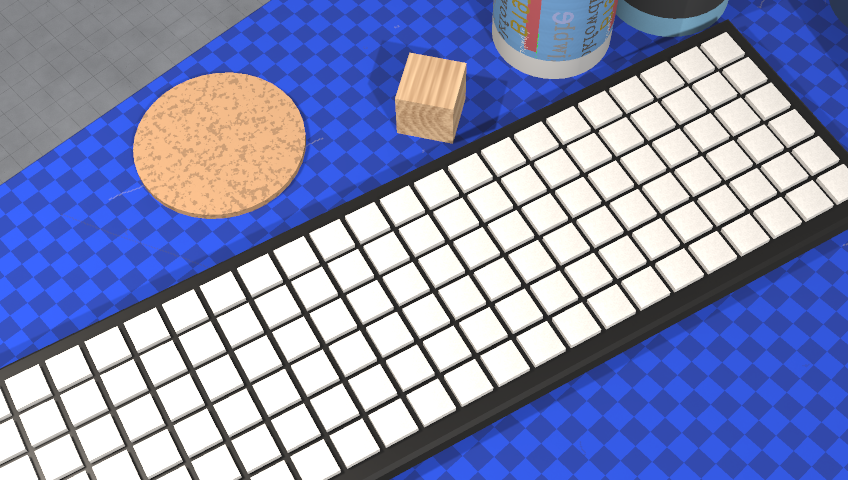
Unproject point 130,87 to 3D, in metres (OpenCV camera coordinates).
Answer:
(-0.358, -0.186, 1.464)

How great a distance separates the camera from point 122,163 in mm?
611

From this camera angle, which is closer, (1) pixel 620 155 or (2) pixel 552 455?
(2) pixel 552 455

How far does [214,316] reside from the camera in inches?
21.71

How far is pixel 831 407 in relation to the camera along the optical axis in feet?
1.772

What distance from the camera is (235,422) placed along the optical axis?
0.522m

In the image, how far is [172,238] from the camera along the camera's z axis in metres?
0.589

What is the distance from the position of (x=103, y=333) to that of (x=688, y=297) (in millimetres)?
268

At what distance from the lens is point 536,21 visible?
597mm

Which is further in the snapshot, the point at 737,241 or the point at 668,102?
the point at 668,102

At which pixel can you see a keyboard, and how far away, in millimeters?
[446,287], 554 millimeters

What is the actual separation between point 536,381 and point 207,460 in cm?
14.8

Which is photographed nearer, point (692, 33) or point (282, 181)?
point (282, 181)

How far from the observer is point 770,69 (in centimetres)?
61.8

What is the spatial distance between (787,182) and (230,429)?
0.946ft

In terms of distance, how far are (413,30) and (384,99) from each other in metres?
0.049

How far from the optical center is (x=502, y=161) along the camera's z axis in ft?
1.930

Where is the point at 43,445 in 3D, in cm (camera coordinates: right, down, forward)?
(-16.6, 8.9, 52.2)
